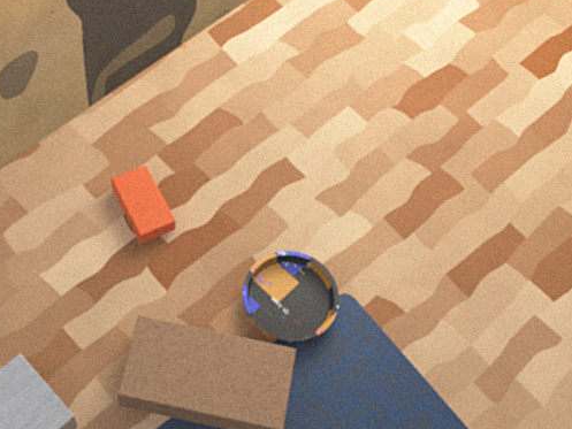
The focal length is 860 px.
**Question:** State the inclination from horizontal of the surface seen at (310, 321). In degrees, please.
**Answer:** ~0 degrees.

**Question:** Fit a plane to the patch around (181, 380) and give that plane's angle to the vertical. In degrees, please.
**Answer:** ~90 degrees.

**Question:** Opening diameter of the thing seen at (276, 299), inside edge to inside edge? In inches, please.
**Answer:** ~2.9 in.

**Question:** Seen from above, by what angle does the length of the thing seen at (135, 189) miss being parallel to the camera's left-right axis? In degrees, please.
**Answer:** ~61 degrees.

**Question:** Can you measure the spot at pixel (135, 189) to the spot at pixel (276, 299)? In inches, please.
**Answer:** ~6.1 in.

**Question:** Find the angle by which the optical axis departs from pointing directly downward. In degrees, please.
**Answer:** ~29 degrees.

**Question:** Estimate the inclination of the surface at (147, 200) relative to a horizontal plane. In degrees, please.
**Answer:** ~0 degrees.

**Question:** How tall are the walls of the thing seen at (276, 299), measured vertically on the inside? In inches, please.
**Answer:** ~0.4 in.

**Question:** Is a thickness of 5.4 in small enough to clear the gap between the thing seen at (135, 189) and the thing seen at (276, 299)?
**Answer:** No.

